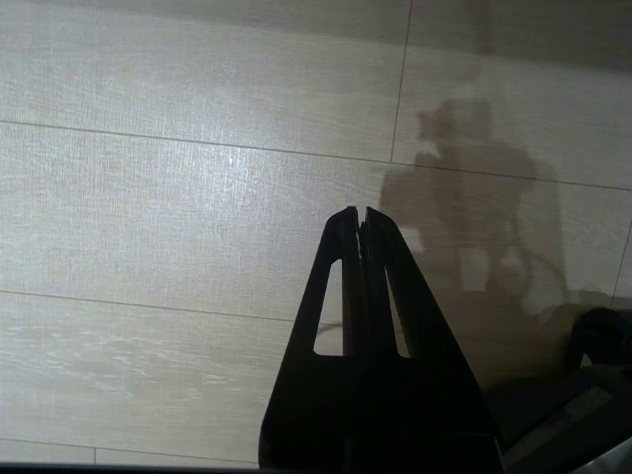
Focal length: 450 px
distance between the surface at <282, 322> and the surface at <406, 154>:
0.24m
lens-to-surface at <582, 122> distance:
0.48m
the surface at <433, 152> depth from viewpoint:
0.49m
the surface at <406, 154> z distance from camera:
0.49m
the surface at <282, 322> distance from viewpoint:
0.53m
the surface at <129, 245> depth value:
0.51m
